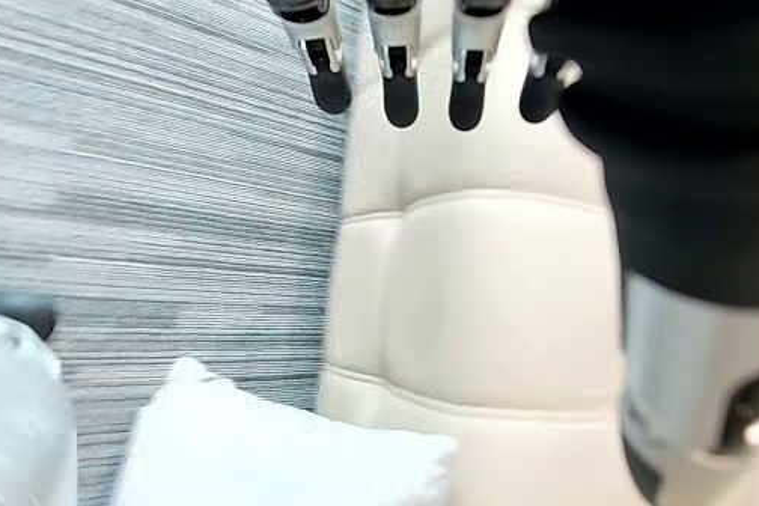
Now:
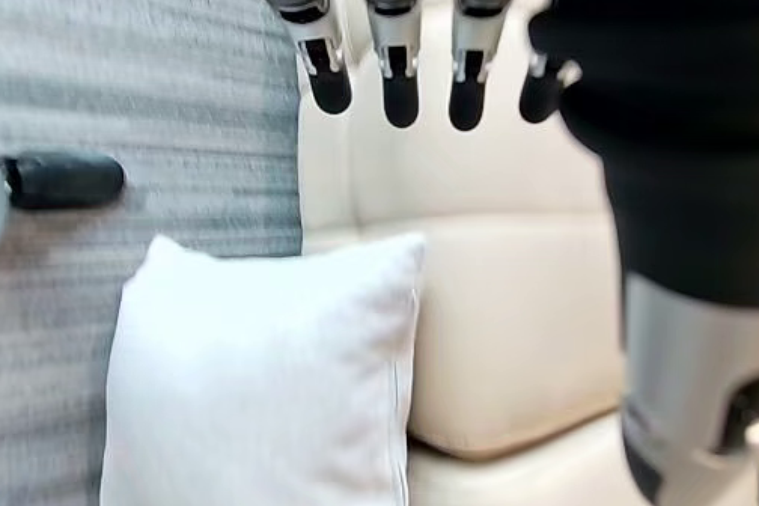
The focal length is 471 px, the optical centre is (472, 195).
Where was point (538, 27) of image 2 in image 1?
on the gripper
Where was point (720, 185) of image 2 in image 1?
on the gripper
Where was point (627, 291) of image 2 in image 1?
on the gripper
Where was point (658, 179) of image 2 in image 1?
on the gripper
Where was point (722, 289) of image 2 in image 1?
on the gripper
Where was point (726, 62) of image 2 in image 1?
on the gripper
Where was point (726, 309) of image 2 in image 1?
on the gripper
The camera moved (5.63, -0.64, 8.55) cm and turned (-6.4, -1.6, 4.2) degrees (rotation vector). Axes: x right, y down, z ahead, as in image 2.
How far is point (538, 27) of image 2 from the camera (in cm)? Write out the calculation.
Same point in image 1: it moves with the camera, so can't triangulate
Estimated depth ≈ 6.6 cm
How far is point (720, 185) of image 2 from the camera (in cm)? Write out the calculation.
Same point in image 1: it moves with the camera, so can't triangulate
Estimated depth ≈ 5.3 cm
